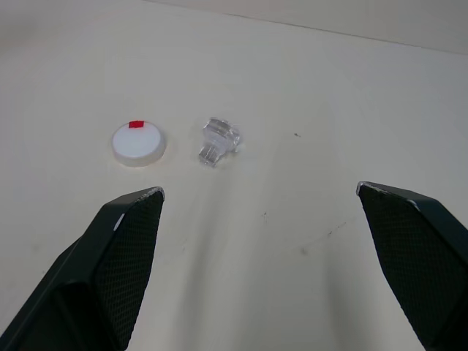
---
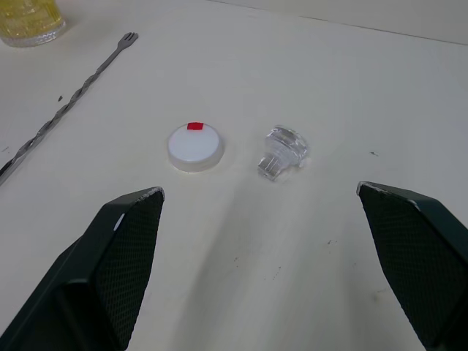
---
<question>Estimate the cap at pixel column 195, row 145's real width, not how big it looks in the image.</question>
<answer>around 4.1 centimetres</answer>
